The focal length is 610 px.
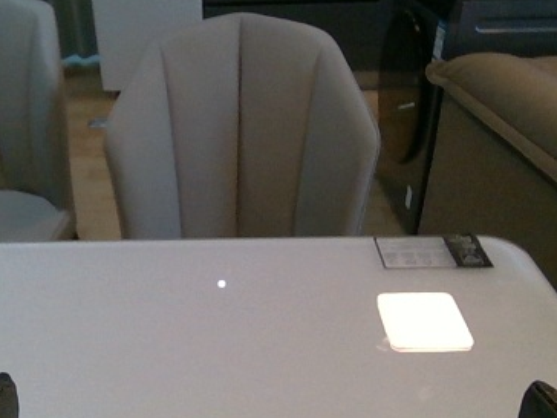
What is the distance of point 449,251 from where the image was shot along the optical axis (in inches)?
33.54

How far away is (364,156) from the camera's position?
3.232ft

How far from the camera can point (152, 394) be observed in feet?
1.909

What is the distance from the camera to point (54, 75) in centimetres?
127.2

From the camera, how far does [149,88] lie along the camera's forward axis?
3.283ft

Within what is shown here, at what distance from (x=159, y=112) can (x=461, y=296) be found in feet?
1.821

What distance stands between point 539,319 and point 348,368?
24.5 cm

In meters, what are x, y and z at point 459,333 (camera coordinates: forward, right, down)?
(0.691, 0.201, 0.139)

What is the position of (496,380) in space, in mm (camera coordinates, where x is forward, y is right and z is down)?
(625, 219, 174)

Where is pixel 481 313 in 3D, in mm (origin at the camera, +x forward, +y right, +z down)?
(725, 234, 122)

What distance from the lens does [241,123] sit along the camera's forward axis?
3.455 ft

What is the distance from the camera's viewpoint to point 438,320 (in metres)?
0.709

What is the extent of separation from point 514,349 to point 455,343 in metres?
0.062

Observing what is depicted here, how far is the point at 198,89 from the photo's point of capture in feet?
3.367

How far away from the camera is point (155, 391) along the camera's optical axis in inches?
23.10

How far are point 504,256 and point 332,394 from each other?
0.371m

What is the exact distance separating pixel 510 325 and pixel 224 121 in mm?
564
